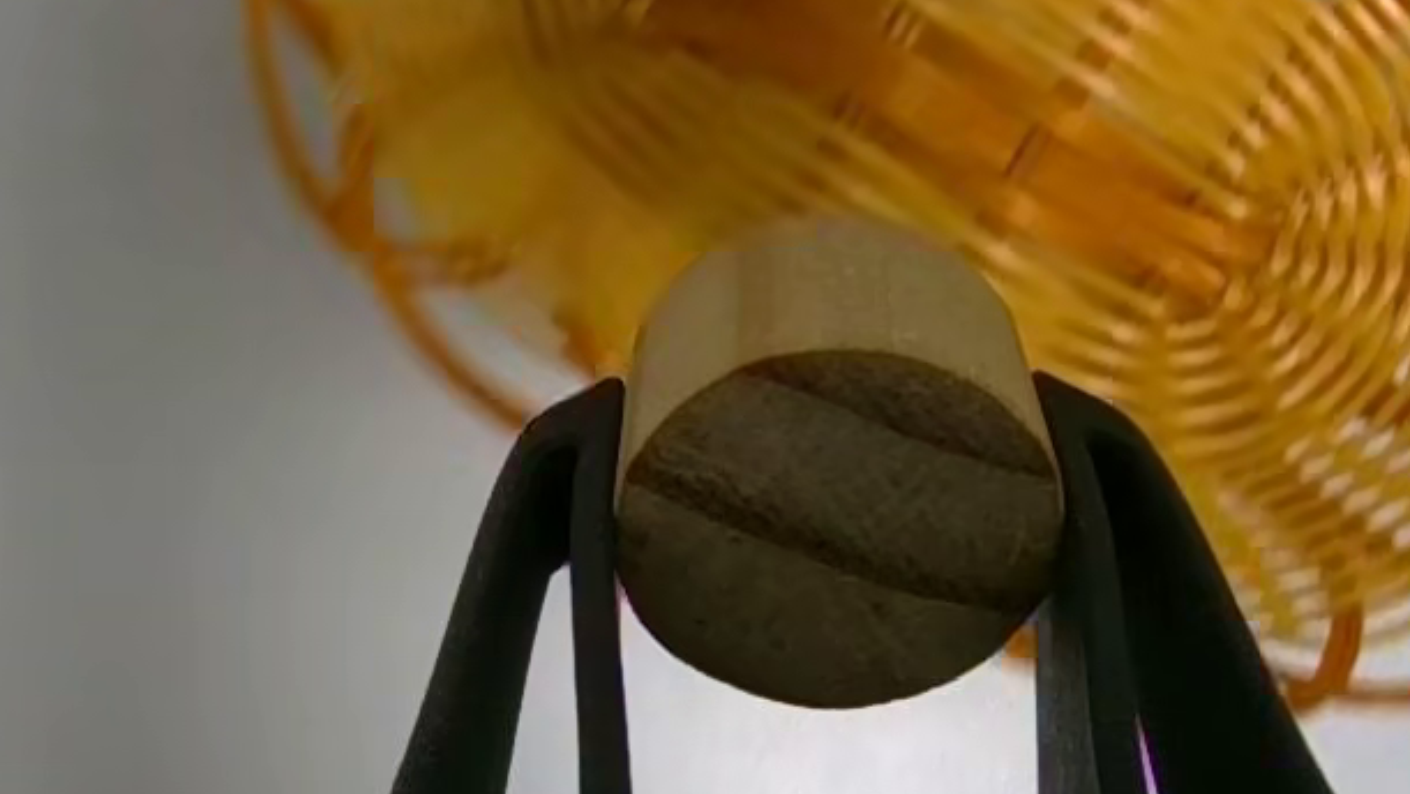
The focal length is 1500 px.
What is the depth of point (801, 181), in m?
0.189
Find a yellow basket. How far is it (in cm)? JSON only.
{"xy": [1408, 241], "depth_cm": 18.1}
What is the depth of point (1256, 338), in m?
0.191
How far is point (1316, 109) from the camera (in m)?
0.183
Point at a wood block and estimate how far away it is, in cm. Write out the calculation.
Location: (838, 525)
Endpoints: (840, 218), (840, 709)
Size in the image = 709 − 218 = 491 px
Real size ≈ 3.5 cm
Distance = focal length × real size / size in the image = 1500 × 3.5 / 491 = 10.7 cm
